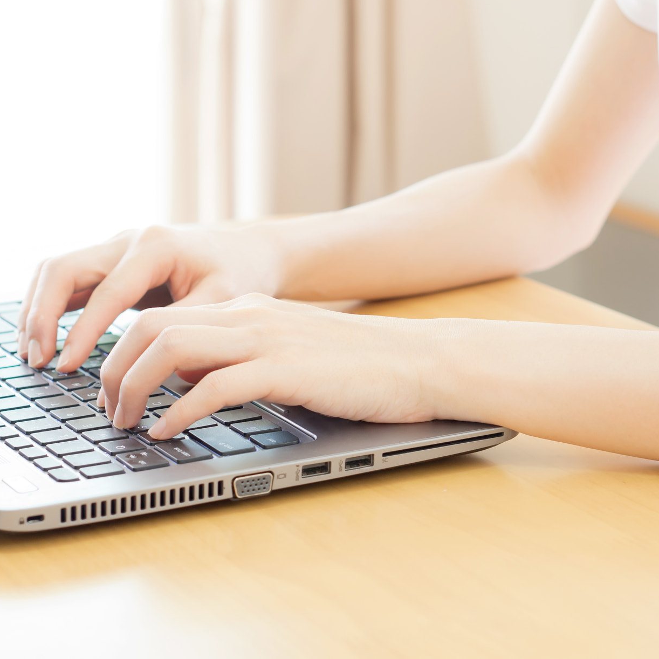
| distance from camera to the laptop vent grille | 0.747 m |
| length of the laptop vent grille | 0.082 m |
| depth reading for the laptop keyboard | 0.863 m |
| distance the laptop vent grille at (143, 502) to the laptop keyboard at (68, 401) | 0.135 m |
